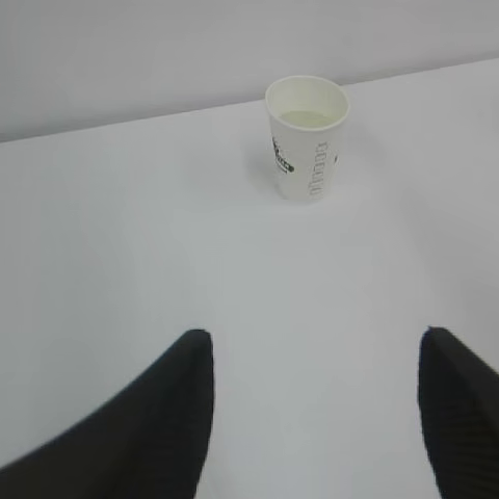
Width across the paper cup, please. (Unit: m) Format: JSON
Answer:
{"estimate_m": 0.069}
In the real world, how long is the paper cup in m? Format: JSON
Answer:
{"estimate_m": 0.130}
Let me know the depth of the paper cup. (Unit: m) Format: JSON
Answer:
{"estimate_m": 0.553}
